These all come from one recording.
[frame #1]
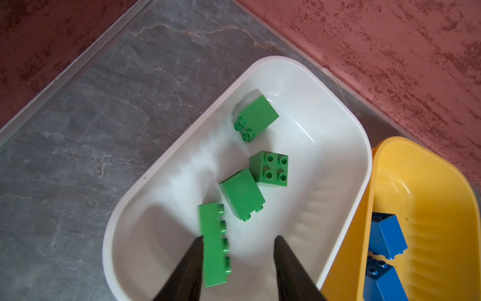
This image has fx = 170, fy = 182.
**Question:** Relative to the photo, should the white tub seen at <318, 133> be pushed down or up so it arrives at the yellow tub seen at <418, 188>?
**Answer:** down

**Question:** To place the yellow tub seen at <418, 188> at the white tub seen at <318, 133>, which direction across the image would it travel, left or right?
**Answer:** left

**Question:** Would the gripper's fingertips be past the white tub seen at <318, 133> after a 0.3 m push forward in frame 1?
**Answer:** yep

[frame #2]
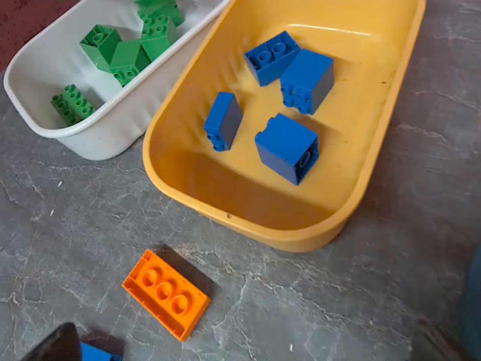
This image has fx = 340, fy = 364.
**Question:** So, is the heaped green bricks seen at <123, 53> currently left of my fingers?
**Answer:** yep

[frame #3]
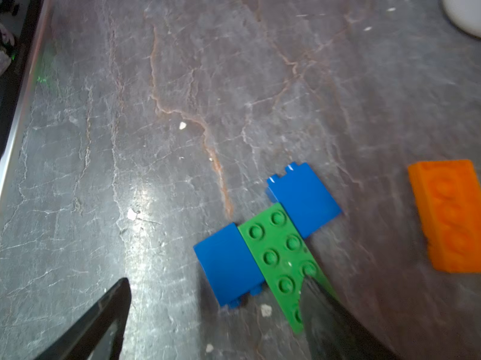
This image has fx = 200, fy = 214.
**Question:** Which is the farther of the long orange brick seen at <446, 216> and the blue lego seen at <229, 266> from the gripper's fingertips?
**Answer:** the long orange brick

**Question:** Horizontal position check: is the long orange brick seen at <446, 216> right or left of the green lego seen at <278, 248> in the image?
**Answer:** right

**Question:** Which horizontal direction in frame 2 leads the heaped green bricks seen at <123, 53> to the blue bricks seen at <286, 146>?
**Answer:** right

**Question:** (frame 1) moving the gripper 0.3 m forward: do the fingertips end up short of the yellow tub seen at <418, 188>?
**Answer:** nope

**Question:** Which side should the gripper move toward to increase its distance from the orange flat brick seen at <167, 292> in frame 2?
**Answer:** right

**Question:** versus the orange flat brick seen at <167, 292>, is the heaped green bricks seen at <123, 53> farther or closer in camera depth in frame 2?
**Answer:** farther

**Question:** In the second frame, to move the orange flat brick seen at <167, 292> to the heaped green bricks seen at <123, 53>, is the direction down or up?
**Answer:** up

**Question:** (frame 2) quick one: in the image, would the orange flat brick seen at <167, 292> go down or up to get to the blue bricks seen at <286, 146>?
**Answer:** up

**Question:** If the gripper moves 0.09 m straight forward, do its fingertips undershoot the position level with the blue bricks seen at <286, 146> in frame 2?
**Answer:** yep

